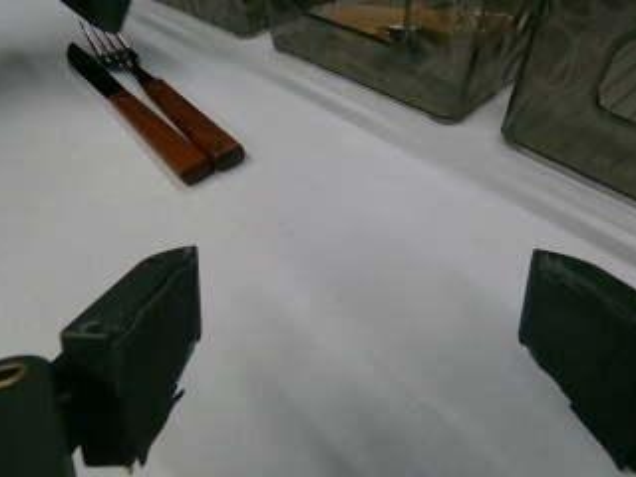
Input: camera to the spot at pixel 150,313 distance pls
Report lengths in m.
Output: 0.070 m.
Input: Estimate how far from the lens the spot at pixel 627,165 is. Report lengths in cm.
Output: 16.8 cm.
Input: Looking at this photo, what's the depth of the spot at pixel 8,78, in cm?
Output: 29.6 cm.
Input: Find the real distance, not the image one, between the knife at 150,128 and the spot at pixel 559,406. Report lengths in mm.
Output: 216 mm.
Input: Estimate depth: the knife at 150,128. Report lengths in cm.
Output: 22.5 cm.
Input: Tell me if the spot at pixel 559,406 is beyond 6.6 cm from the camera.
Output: Yes.
